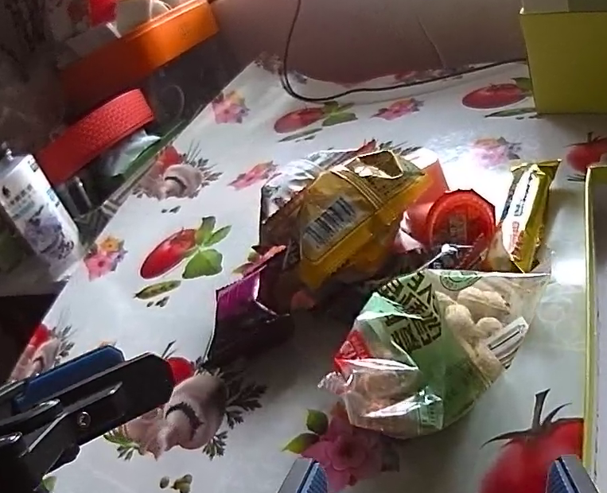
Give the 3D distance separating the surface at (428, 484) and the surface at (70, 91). 885 mm
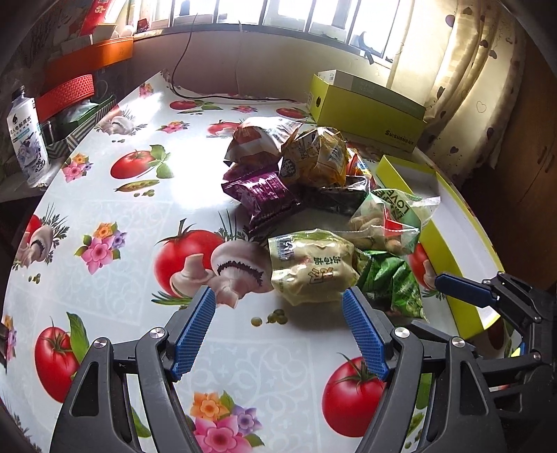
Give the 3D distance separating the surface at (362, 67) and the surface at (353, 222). 667 mm
